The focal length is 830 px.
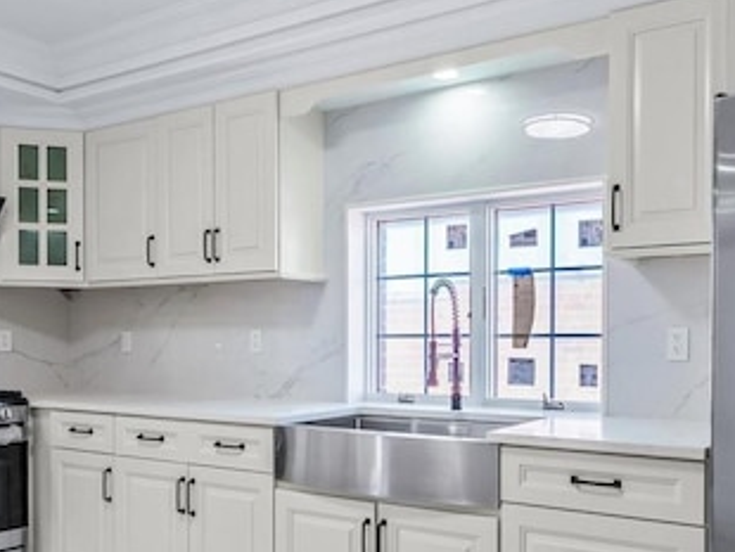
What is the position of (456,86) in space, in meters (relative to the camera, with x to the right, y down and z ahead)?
(0.36, -0.75, 3.38)

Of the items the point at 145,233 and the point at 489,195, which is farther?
the point at 145,233

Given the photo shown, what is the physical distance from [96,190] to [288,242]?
3.90 ft

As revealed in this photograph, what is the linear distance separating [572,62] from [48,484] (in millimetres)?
2839

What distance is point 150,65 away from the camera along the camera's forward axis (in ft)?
12.1

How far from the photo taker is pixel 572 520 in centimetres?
224

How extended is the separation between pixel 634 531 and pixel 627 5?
163 cm

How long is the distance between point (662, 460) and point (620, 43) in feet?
4.38

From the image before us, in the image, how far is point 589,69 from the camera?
3.02 metres

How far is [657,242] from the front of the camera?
2.50 m

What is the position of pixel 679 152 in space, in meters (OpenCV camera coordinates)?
(0.95, -0.37, 2.48)

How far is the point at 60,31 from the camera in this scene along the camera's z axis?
382 cm

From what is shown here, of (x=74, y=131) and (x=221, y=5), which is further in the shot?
(x=74, y=131)

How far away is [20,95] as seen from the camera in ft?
13.3

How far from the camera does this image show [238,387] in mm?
4002

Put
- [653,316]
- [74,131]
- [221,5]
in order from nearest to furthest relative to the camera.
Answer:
[653,316] < [221,5] < [74,131]

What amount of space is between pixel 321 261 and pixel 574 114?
1.29m

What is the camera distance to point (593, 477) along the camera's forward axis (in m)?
2.21

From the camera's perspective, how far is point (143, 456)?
338 centimetres

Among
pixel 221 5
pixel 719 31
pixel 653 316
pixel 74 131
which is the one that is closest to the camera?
pixel 719 31

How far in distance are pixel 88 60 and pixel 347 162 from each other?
125 cm

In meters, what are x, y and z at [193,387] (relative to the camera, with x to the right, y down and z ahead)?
(-0.86, 0.56, 4.16)
